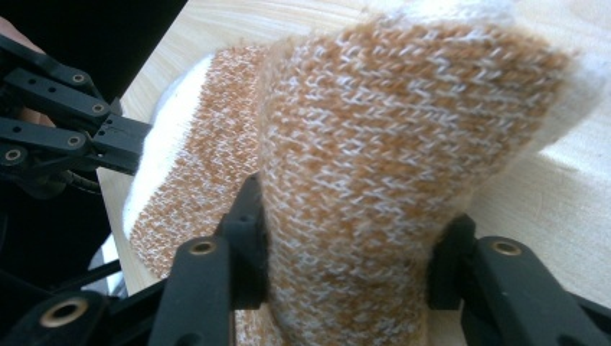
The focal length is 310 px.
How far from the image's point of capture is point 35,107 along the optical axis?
169mm

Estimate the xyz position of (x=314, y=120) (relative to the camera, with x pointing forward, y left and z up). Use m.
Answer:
(0.069, -0.002, 0.012)

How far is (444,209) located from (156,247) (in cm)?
13.6

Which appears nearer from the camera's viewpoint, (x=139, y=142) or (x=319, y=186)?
(x=319, y=186)

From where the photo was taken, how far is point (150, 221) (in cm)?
15.3

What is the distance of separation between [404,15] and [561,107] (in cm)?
3.6

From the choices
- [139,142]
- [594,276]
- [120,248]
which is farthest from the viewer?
[120,248]

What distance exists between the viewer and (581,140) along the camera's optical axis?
0.095 m

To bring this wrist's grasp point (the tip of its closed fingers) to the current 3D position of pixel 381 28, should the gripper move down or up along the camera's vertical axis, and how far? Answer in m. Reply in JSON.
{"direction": "up", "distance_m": 0.037}

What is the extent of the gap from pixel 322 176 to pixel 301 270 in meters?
0.023

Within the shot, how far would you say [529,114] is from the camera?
6.0 centimetres

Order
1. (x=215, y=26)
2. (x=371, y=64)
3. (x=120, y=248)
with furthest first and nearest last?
(x=215, y=26) → (x=120, y=248) → (x=371, y=64)

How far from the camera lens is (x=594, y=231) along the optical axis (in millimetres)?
87

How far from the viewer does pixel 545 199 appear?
9.6 cm

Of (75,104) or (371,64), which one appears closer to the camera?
(371,64)

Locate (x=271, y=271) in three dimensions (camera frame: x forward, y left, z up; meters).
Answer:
(0.078, 0.008, -0.024)

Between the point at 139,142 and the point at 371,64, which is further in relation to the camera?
the point at 139,142

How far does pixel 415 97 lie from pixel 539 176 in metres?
0.067

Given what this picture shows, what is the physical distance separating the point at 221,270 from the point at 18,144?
0.519ft

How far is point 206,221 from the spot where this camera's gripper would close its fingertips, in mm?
64

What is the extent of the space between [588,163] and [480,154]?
0.188 ft

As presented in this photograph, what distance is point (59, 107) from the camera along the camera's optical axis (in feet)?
0.546

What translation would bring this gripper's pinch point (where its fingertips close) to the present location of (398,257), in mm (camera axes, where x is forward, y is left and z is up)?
(-43, -12, -10)

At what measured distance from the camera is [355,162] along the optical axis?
2.59 inches

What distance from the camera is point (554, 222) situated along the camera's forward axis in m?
0.093

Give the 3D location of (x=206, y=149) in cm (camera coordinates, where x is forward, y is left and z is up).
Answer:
(14.5, 4.5, 1.2)

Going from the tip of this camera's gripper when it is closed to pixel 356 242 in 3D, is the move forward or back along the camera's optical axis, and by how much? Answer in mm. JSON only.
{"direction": "back", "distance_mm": 45}
